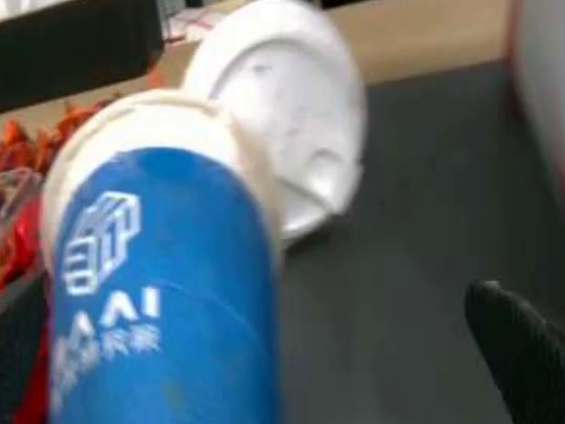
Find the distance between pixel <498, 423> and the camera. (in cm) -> I'd estimate 16.5 cm.
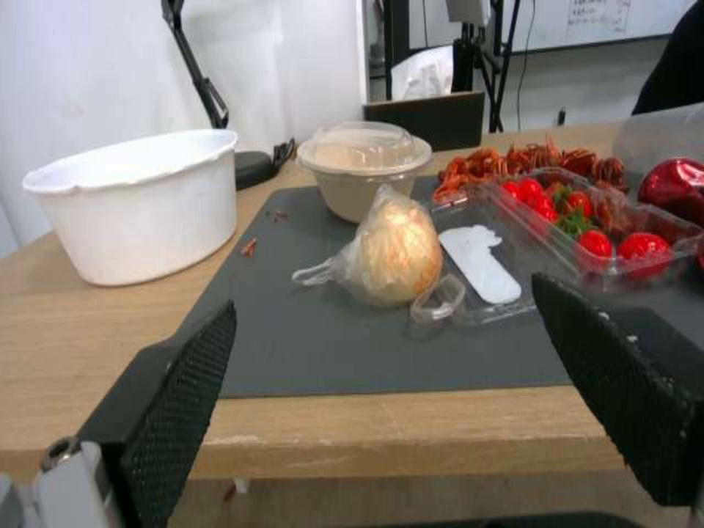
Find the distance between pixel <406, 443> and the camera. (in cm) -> I'd estimate 20.2 cm.
